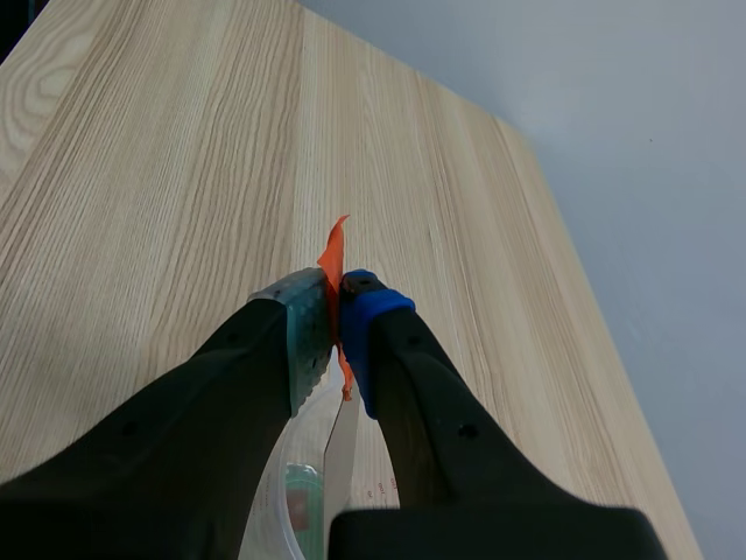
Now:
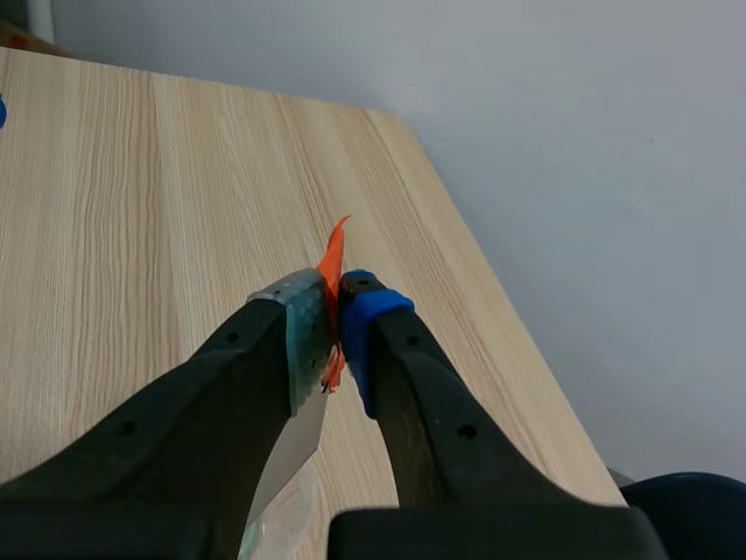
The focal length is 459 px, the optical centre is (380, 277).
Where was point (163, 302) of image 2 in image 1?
[279, 233]
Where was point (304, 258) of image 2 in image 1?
[427, 238]
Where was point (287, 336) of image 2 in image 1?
on the gripper
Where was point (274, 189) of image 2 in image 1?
[405, 159]
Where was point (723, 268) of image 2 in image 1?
out of view
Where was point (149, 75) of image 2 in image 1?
[301, 8]
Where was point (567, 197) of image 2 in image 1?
[677, 271]
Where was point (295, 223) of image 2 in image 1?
[421, 200]
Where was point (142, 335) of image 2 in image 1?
[251, 260]
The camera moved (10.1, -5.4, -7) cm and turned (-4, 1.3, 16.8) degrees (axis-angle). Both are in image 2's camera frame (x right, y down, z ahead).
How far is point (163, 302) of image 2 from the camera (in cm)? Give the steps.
Same point in image 1: (279, 233)
Lens distortion: small
Corrected for the turn = (279, 233) rotated by (4, -1.3, -16.8) degrees = (254, 234)
Shift in x = 254 − 163 = 91 px
Pixels from centre = 254 − 380 = -126 px
Depth = (focal length × move right − pixels from centre × move ahead) ÷ shift = (459 × 10.1 − (-126) × (-7)) ÷ 91 = (4635.9 − 882) ÷ 91 = 3753.9 ÷ 91 = 41.3 cm
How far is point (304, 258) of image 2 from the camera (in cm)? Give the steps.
Same point in image 1: (427, 238)
Lens distortion: small
Corrected for the turn = (427, 238) rotated by (4, -1.3, -16.8) degrees = (399, 195)
Shift in x = 399 − 304 = 95 px
Pixels from centre = 399 − 380 = 19 px
Depth = (focal length × move right − pixels from centre × move ahead) ÷ shift = (459 × 10.1 − 19 × (-7)) ÷ 95 = (4635.9 − (-133)) ÷ 95 = 4768.9 ÷ 95 = 50.2 cm
